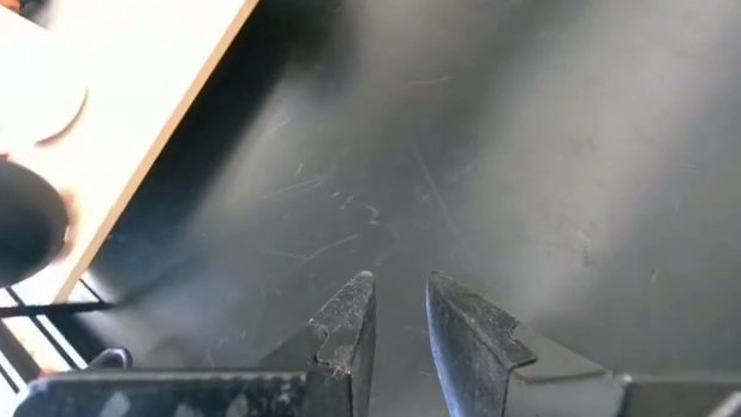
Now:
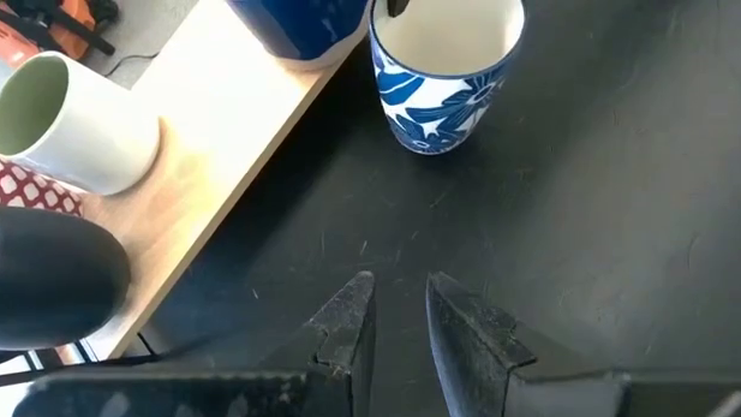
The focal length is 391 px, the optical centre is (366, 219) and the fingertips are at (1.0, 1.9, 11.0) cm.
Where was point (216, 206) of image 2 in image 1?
[137, 160]
